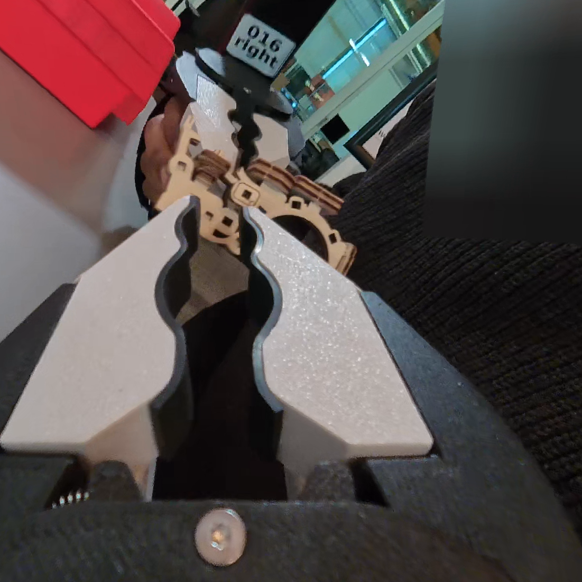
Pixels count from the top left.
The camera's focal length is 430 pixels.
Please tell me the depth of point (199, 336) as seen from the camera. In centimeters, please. I'd estimate 26.8 cm.
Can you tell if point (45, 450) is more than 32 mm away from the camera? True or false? true
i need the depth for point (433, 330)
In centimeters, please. Somewhere near 22.2 cm.
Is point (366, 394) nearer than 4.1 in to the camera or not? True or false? true
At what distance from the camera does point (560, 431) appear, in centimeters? Somewhere near 17.2 cm.
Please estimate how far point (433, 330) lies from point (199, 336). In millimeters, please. 135 mm or so.
